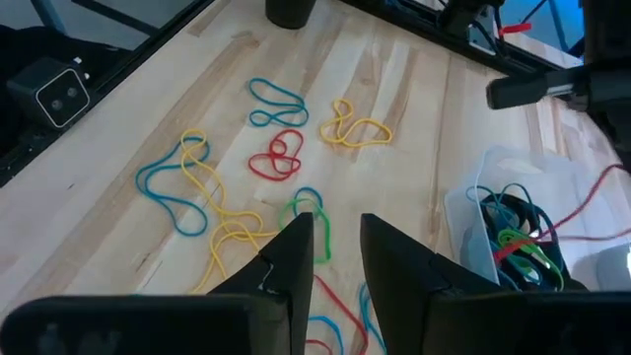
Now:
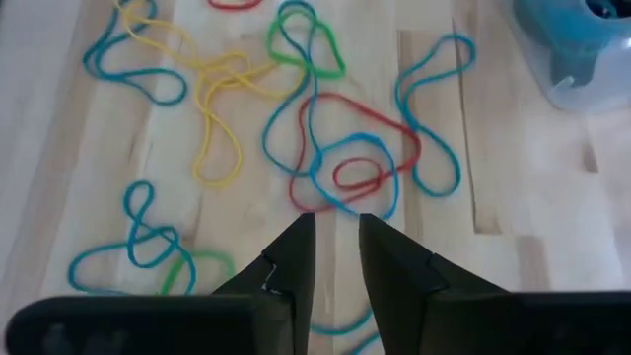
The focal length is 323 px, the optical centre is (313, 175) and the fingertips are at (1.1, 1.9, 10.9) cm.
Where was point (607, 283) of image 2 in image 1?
out of view
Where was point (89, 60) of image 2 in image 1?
[141, 175]
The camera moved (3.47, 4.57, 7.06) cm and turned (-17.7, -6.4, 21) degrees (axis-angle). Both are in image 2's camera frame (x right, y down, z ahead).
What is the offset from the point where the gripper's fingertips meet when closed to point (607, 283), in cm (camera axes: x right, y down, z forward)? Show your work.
Match in image 1: out of view, so can't triangulate
Estimated depth ~ 19.1 cm
Right of the camera ~ 17.7 cm
Down from the camera ~ 6.5 cm
Offset = (right, down, depth) - fingertips = (17.7, 6.5, 19.1) - (1.1, 1.9, 10.9) = (16.6, 4.6, 8.2) cm
Would the fingertips close on that exact spot? no
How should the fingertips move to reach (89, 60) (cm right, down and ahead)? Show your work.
Match in image 1: (141, 175)
Lens distortion: small
Without the rotation = (141, 175) rotated by (17.7, 6.4, -21) degrees = (175, 132)
Shift in x = 175 - 89 = 86 px
Pixels from centre = 175 - 313 = -138 px
Depth = (focal length * move right - pixels from centre * move ahead) / shift = (323 * 3.47 - (-138) * 7.06) / 86 = (1120.81 - (-974.28)) / 86 = 2095.09 / 86 = 24.4 cm
Right of the camera ~ -17.3 cm
Down from the camera ~ -8.8 cm
Offset = (right, down, depth) - fingertips = (-17.3, -8.8, 24.4) - (1.1, 1.9, 10.9) = (-18.4, -10.7, 13.5) cm
Would the fingertips close on that exact spot? no
